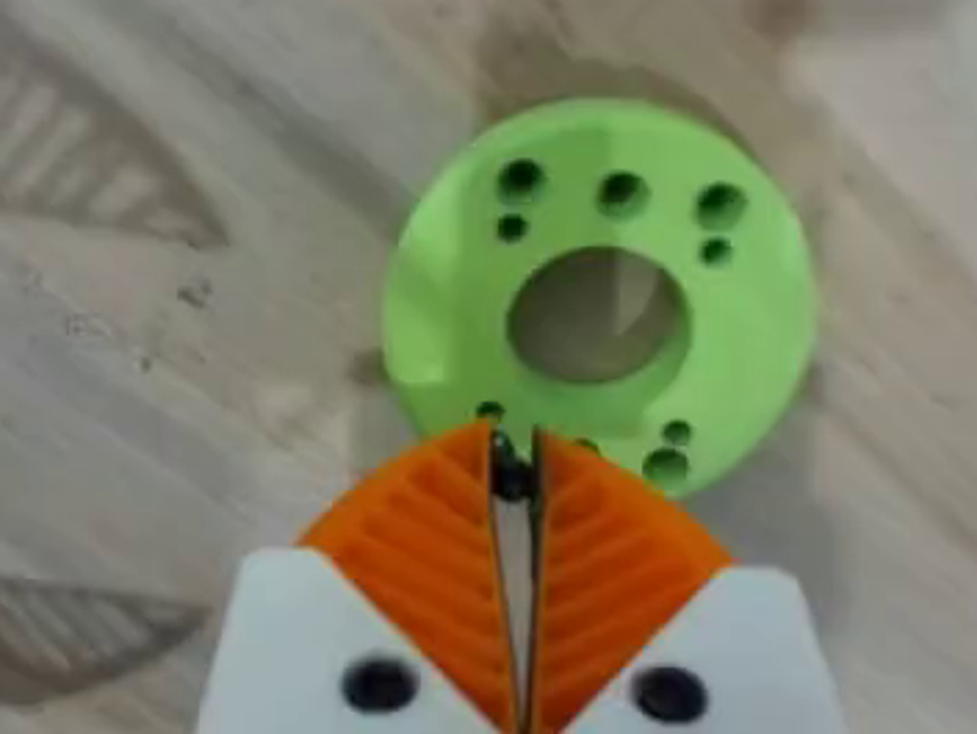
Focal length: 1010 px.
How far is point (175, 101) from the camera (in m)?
0.205
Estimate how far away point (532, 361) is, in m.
0.217
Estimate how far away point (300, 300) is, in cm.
22.5
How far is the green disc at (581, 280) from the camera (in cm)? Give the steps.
Real size ≈ 8.5 cm
Edge pixels: (405, 236), (813, 338)
Size in the image = √((813 - 405)² + (338 - 236)²) = 421 px
Distance from the camera = focal length × real size / size in the image = 1010 × 8.5 / 421 = 20.4 cm
